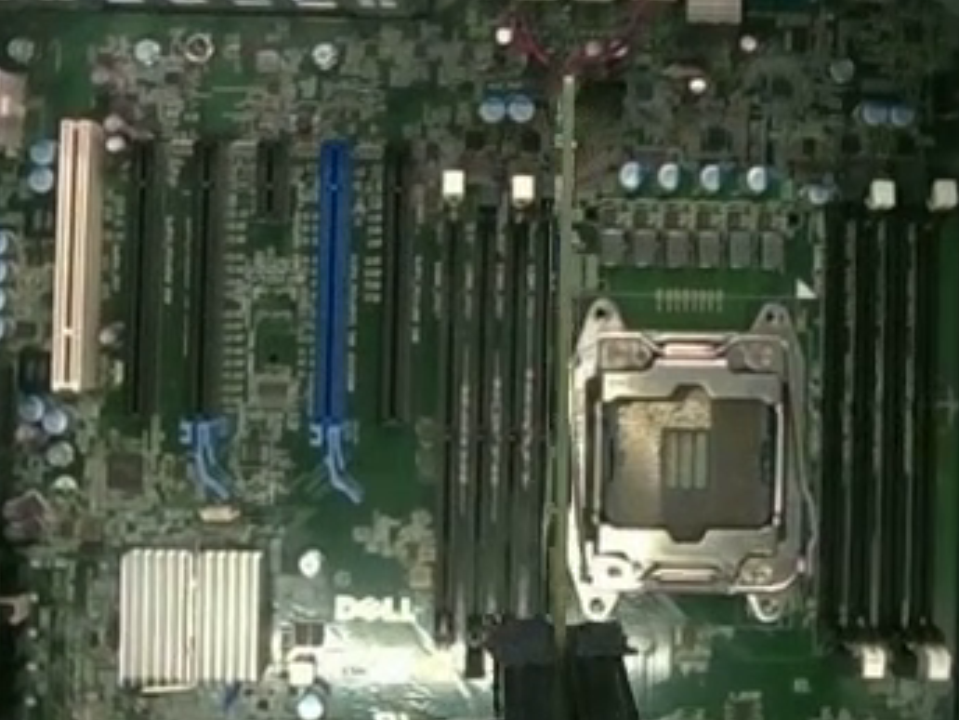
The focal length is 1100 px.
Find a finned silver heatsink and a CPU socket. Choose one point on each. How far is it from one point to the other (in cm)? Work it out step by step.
Finned silver heatsink: pixel (190, 604), depth ≈ 34.9 cm
CPU socket: pixel (687, 417), depth ≈ 35.6 cm
Offset across the image ≈ 17.0 cm
Depth offset = 35.6 − 34.9 = 0.7 cm
Distance = √(offset across the image² + depth offset²) = √(17.0² + 0.7²) = 17.0 cm
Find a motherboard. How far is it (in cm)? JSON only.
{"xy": [519, 302], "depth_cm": 35.8}
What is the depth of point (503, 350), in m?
0.357
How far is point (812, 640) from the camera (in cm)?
35.7
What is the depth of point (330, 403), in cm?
35.2
